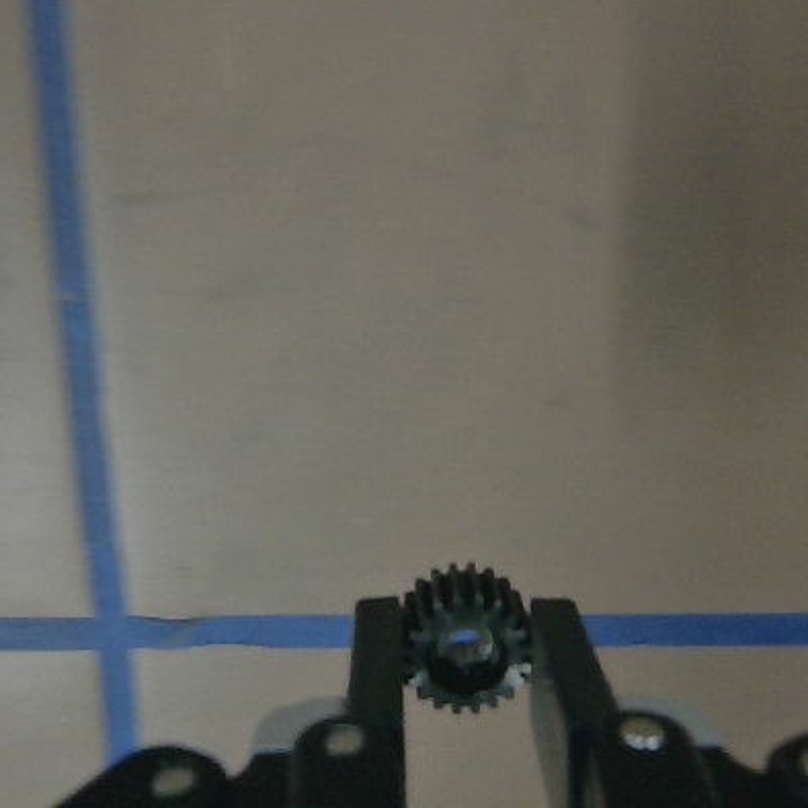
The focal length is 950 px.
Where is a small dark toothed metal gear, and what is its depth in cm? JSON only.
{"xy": [464, 618], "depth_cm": 15.2}
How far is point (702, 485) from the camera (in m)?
0.26
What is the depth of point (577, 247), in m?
0.24
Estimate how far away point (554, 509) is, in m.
0.26
